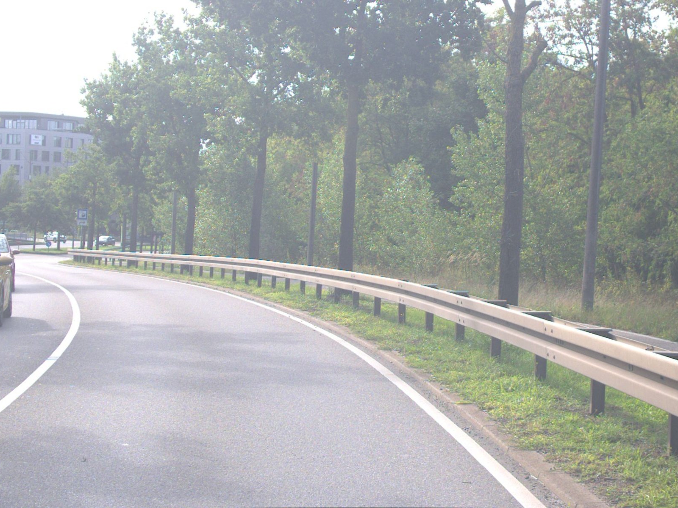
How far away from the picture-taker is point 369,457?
9.70m

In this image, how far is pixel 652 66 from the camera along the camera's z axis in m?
45.9

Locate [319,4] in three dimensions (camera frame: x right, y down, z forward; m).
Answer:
(-0.38, -4.77, 27.95)

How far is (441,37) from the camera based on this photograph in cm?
2881

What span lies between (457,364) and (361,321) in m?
6.45

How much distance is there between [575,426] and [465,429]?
0.95 metres

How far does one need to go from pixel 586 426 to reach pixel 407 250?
39636mm

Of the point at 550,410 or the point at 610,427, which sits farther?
the point at 550,410

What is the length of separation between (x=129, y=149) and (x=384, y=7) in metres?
34.3

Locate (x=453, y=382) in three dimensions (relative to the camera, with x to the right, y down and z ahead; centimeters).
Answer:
(105, 118, 1336)

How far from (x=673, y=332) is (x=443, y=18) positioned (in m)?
10.2

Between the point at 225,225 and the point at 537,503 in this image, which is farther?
the point at 225,225

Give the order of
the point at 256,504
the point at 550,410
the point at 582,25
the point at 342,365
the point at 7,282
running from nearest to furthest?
the point at 256,504, the point at 550,410, the point at 342,365, the point at 7,282, the point at 582,25

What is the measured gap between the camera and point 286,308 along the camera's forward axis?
26.7 metres

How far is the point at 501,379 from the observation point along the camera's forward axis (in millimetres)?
13303

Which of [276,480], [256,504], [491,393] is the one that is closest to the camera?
[256,504]

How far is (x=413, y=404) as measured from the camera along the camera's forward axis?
12474 mm

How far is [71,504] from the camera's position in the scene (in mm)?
8201

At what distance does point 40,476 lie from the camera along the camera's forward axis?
29.7ft

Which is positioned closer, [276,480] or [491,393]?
[276,480]

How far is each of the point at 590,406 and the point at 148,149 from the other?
2111 inches

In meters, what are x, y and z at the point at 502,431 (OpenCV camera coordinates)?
(1.19, 1.28, 10.55)

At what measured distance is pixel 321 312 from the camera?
2433 centimetres
